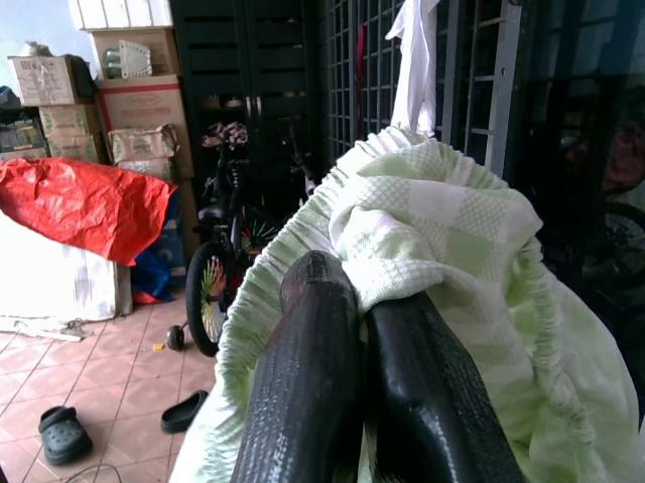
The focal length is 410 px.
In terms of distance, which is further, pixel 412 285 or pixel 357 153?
pixel 357 153

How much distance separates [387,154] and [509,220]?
37 millimetres

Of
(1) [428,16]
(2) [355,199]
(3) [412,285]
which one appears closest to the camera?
(3) [412,285]

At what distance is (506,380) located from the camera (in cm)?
9.9

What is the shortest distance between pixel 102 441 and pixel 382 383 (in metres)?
1.359

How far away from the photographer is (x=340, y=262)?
0.285 ft

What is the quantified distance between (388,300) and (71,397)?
61.96 inches

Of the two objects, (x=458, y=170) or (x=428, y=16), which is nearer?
(x=458, y=170)

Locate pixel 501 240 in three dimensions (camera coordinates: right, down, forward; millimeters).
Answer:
(48, 1, 107)

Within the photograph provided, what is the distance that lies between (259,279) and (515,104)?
97.2 centimetres

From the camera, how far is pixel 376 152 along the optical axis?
113mm

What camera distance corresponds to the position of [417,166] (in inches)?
4.25

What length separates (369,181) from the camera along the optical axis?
0.320ft

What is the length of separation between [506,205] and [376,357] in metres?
0.066

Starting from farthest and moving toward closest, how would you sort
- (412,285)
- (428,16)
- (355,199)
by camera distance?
(428,16) > (355,199) > (412,285)

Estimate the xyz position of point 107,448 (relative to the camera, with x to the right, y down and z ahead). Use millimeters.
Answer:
(-588, 583, 1111)

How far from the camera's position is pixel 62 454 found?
3.437 ft

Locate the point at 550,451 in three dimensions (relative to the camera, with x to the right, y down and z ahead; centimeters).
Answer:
(5.9, 5.5, 10.4)

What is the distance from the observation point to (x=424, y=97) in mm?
1031

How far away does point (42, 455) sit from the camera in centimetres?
110.4

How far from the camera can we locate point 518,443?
0.104 meters

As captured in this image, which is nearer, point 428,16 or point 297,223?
point 297,223
